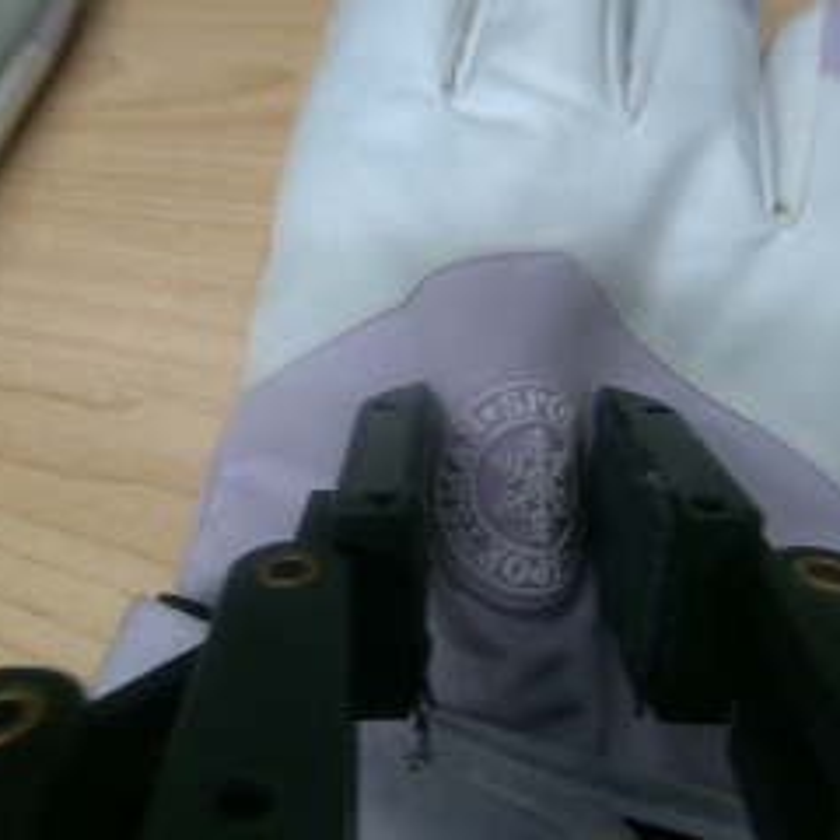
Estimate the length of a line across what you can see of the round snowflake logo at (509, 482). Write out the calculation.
True size ≈ 2.8 cm
Opposite edges: (509, 386), (509, 607)
Size in the image = 607 - 386 = 221 px
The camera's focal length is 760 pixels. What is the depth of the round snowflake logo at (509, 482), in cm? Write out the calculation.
Distance from the camera = focal length * true size / size in the image = 760 * 2.8 / 221 = 9.6 cm
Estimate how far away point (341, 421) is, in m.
0.11
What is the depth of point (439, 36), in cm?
14.7
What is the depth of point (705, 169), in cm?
12.6
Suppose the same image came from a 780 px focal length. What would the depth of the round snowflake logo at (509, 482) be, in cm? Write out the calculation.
Distance from the camera = focal length * true size / size in the image = 780 * 2.8 / 221 = 9.9 cm
